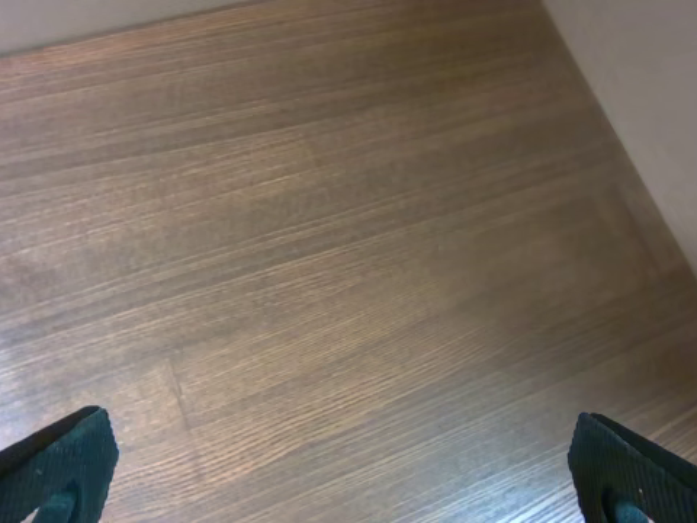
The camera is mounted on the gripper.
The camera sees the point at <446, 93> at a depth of 46.7 cm.
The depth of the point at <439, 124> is 45.6 cm.
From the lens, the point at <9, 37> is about 37.7 cm away.
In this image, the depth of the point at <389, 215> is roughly 42.1 cm.
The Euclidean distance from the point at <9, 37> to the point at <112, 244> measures 19.4 cm.
